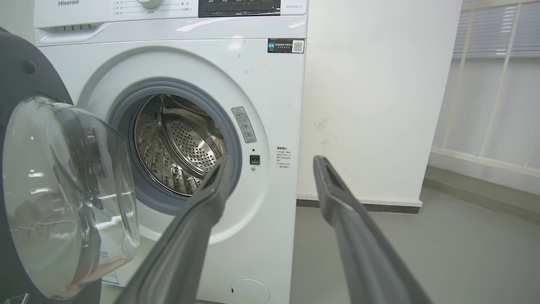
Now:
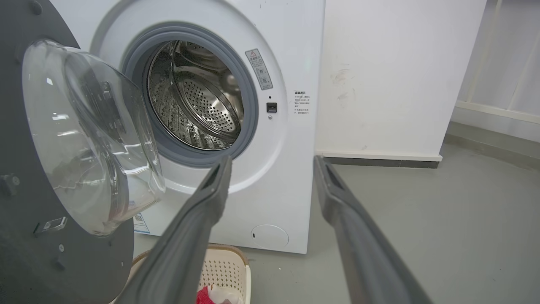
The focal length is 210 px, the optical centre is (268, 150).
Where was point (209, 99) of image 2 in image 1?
[196, 140]
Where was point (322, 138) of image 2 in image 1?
[306, 181]
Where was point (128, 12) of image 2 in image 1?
[121, 65]
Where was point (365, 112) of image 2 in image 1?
[347, 157]
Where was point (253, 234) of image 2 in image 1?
[231, 290]
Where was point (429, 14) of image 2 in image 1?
[401, 73]
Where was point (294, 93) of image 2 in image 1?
[276, 148]
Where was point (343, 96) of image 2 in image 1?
[326, 142]
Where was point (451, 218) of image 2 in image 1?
[435, 267]
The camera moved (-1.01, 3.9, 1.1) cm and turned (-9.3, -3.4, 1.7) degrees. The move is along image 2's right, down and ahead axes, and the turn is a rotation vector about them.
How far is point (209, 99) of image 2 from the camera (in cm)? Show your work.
Same point in image 1: (196, 140)
Lens distortion: small
Corrected for the turn = (196, 140) rotated by (9.3, 3.4, -1.7) degrees = (208, 108)
Shift in y = 108 - 99 = 9 px, too small to triangulate
Depth by eye: about 88.2 cm
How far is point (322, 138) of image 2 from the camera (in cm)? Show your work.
Same point in image 1: (306, 181)
Lens distortion: small
Corrected for the turn = (306, 181) rotated by (9.3, 3.4, -1.7) degrees = (319, 146)
Shift in y = 146 - 138 = 8 px, too small to triangulate
Depth by eye: about 107.4 cm
